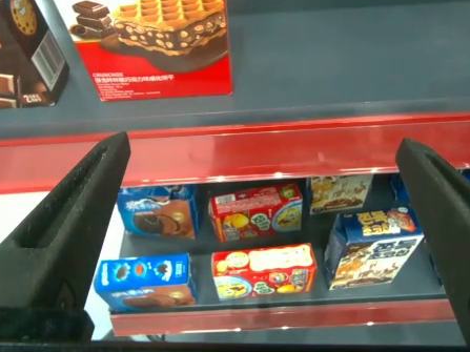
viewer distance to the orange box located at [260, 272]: 48.2 cm
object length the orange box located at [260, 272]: 14.5 cm
